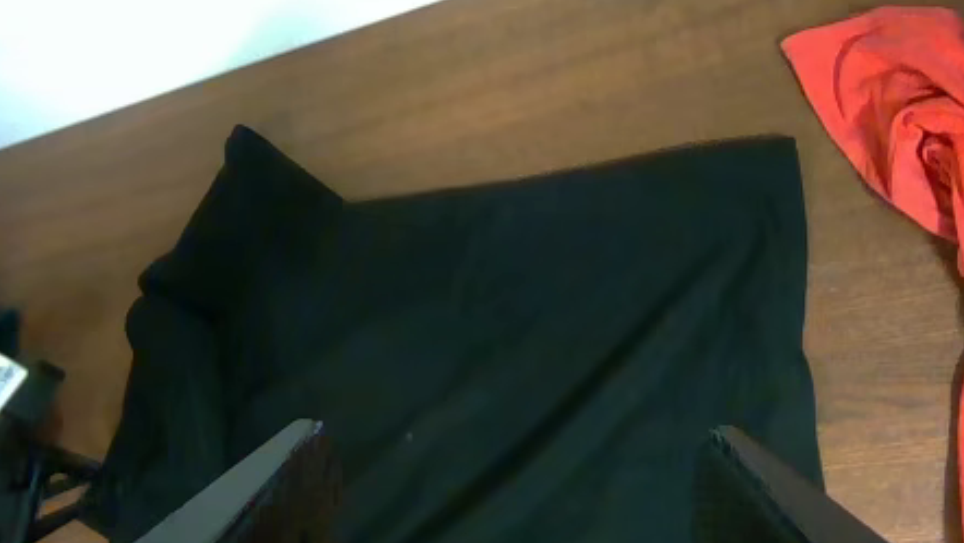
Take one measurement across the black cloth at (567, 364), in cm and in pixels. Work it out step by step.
Physical span: about 51.9 cm
Edge pixels: (136, 357), (805, 368)
Span in pixels = sqrt((805 - 136)^2 + (368 - 357)^2) = 669 px
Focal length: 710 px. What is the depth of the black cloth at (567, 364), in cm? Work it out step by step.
Depth = focal length * physical span / span in pixels = 710 * 51.9 / 669 = 55.1 cm
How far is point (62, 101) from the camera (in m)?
0.735
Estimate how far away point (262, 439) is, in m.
0.552
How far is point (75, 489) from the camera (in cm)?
56.8
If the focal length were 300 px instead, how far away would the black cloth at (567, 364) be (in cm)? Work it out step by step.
Depth = focal length * physical span / span in pixels = 300 * 51.9 / 669 = 23.3 cm
